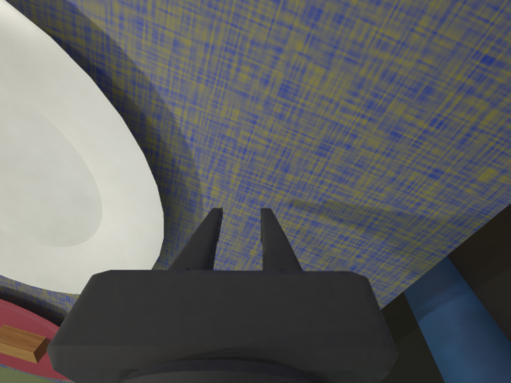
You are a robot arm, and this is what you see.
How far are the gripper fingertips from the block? roughly 16.1 inches
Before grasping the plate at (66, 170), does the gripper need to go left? yes
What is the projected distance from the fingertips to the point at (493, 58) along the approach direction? roughly 0.8 inches
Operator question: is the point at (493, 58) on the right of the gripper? yes
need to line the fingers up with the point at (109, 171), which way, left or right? left
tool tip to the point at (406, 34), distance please roughly 4.7 inches
